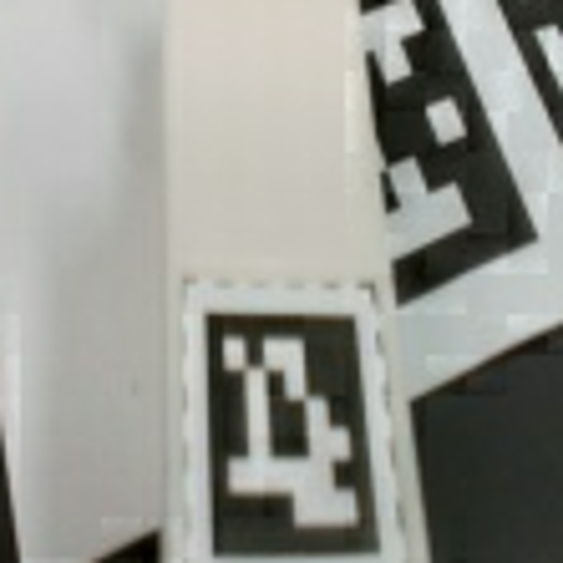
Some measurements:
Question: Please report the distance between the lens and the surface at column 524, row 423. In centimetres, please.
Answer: I'd say 14 cm.

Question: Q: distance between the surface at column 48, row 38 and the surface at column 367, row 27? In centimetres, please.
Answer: roughly 7 cm

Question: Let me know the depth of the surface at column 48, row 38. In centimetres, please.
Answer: Close to 16 cm.

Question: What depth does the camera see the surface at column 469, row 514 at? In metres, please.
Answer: Roughly 0.13 m.

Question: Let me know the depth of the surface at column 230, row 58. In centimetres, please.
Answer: Estimated at 11 cm.

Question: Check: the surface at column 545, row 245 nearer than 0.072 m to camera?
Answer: No

